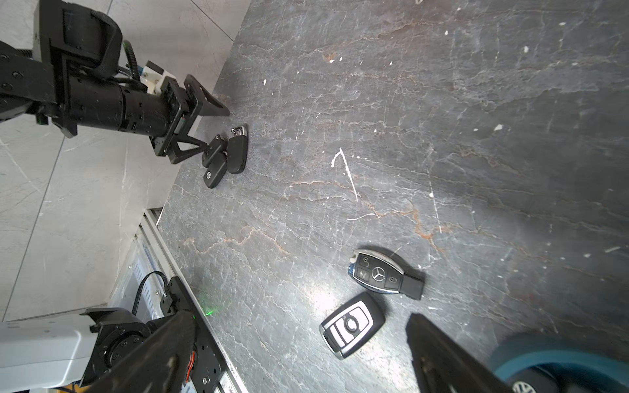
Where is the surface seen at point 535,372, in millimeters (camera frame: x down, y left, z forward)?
(115, -164, 155)

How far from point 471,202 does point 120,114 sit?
408 mm

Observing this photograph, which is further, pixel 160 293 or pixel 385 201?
pixel 160 293

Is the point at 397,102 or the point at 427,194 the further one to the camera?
the point at 397,102

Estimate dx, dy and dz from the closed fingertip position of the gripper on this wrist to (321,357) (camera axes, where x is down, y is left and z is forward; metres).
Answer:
(0.126, -0.022, 0.164)

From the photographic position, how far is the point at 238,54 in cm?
44.4

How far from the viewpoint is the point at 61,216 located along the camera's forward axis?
45.7 centimetres

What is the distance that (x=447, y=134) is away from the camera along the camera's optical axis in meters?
0.22

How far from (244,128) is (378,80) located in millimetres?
228

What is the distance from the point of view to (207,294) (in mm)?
385

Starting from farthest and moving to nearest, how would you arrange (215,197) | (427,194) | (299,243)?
(215,197) > (299,243) > (427,194)

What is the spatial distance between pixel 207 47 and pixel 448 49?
479mm

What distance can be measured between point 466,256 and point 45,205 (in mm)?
695

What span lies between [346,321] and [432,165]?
17.6 centimetres

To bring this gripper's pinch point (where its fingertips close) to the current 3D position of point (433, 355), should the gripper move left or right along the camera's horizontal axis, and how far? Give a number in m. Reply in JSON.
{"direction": "right", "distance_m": 0.046}

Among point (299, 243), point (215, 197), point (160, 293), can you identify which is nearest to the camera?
point (299, 243)

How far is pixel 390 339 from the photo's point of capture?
223 millimetres

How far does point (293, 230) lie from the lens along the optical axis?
12.11 inches

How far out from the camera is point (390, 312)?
227 mm

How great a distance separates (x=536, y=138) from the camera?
186mm

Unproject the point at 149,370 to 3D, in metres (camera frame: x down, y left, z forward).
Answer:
(0.050, 0.047, 0.068)

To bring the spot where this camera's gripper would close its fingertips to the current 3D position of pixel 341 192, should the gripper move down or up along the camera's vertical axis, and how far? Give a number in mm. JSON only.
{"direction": "up", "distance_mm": 55}

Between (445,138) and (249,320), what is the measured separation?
1.094ft

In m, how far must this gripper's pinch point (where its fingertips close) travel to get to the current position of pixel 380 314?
0.16

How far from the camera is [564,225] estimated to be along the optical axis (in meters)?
0.17

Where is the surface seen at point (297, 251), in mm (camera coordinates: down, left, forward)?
(69, 7, 298)

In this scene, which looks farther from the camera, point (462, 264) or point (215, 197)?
point (215, 197)
